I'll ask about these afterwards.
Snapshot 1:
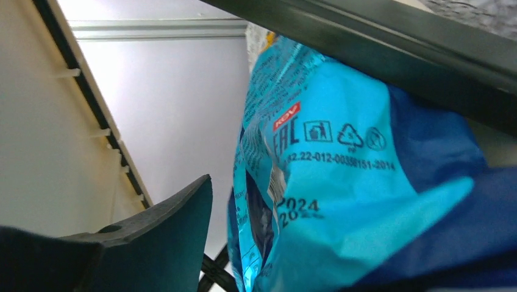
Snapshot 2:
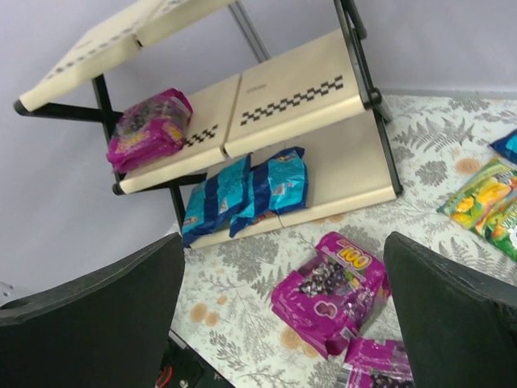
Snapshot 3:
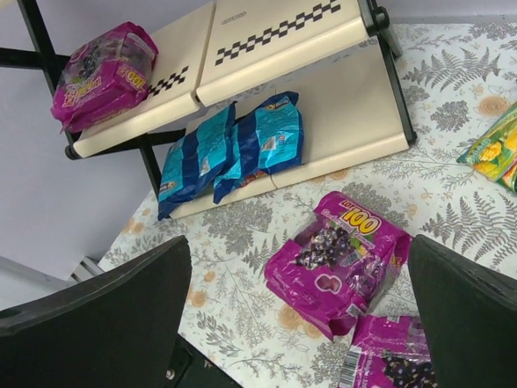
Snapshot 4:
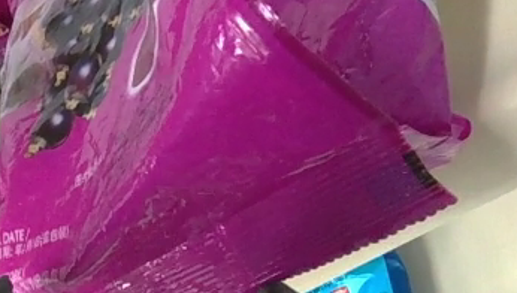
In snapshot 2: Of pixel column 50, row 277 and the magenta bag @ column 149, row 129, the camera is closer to the magenta bag @ column 149, row 129.
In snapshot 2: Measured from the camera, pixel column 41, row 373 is 6.6 cm away.
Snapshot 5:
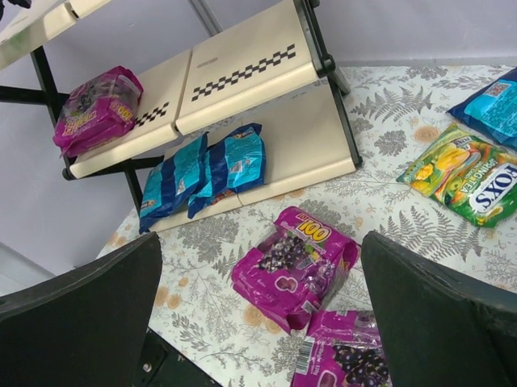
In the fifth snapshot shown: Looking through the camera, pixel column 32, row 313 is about 6.8 cm away.
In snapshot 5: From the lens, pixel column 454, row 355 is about 7.6 cm away.
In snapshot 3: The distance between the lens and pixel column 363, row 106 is 62.6 cm.
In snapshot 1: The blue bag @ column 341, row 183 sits 6.4 cm from the camera.
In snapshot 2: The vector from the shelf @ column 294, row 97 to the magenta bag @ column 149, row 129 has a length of 26.0 cm.
